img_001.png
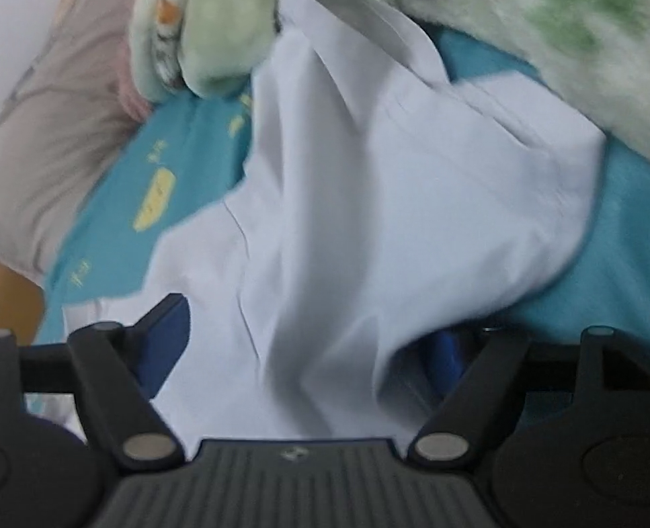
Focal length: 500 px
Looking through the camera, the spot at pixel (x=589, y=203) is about four inches away.
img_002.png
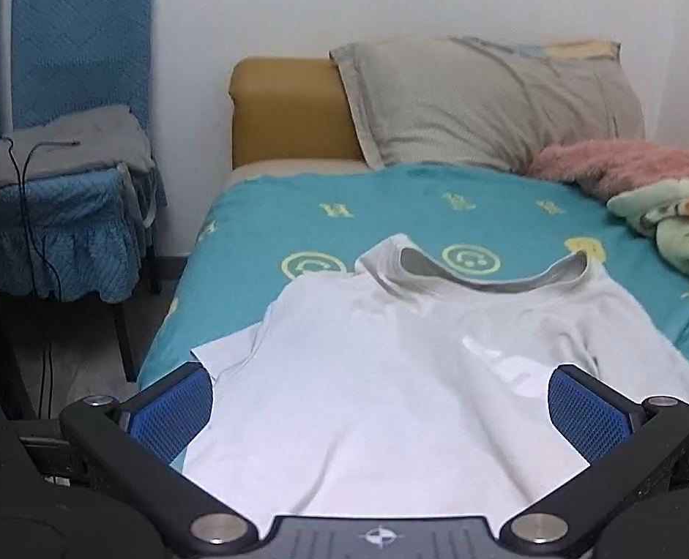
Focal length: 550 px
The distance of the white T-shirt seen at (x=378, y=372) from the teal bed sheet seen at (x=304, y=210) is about sixteen inches.
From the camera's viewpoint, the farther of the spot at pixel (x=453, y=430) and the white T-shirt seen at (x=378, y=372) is the white T-shirt seen at (x=378, y=372).
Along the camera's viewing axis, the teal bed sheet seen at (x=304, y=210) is thirty-one inches out.
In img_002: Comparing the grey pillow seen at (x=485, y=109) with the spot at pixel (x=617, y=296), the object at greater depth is the grey pillow seen at (x=485, y=109).
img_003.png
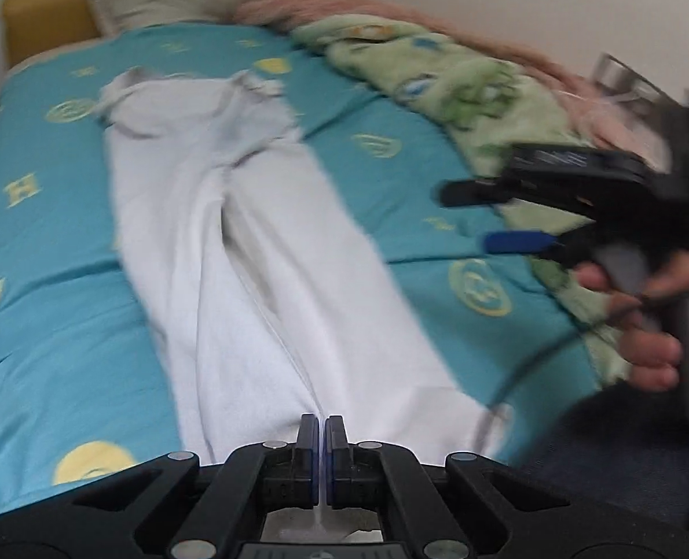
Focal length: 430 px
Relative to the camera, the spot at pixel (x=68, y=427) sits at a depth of ten inches.
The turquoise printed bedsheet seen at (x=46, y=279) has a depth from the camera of thirteen inches.
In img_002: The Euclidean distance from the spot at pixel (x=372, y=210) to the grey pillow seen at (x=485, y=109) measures fourteen inches.
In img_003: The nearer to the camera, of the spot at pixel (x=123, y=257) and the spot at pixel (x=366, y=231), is the spot at pixel (x=123, y=257).
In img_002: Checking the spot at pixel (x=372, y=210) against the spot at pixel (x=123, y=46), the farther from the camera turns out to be the spot at pixel (x=123, y=46).
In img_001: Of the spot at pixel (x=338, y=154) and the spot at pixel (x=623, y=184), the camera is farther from the spot at pixel (x=338, y=154).
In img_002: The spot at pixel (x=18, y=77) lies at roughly forty inches from the camera.
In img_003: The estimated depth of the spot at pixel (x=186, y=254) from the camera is thirteen inches.
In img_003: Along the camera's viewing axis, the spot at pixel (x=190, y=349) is eleven inches out.
